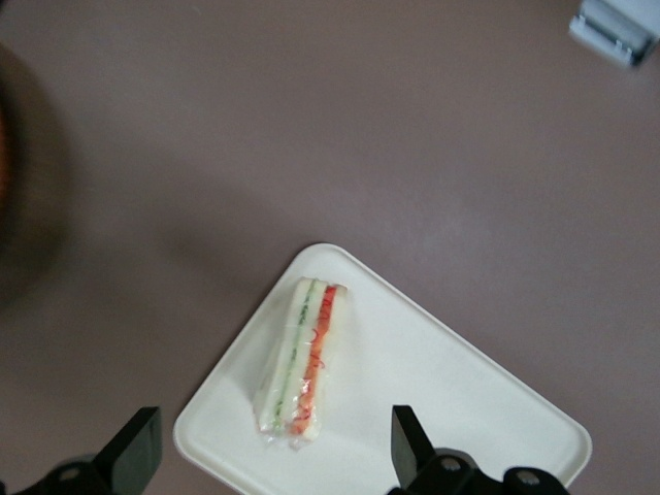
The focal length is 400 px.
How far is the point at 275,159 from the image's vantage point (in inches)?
15.07

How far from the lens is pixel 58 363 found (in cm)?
39.6

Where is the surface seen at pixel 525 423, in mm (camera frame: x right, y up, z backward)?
(202, -179, -417)

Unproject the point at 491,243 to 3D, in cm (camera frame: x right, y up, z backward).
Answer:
(15.8, 0.9, -39.8)

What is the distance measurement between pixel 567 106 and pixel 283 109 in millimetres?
276

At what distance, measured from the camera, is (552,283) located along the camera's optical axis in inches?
15.91

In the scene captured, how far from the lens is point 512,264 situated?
0.401m

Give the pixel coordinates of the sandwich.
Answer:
(301,362)

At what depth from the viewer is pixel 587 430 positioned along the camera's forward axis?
0.422 metres

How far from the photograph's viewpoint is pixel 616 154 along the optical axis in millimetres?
393

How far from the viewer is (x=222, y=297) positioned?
39.5cm

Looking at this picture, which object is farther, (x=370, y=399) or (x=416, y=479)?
(x=370, y=399)

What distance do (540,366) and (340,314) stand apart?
0.711 ft

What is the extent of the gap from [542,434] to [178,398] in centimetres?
38.1

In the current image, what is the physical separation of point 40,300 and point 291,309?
0.249 metres

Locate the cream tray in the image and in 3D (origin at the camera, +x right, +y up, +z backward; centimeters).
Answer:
(443,392), at (11.4, -14.4, -41.0)

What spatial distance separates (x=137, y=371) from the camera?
0.400 metres

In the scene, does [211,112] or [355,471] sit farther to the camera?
[355,471]

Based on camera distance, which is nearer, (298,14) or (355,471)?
(298,14)
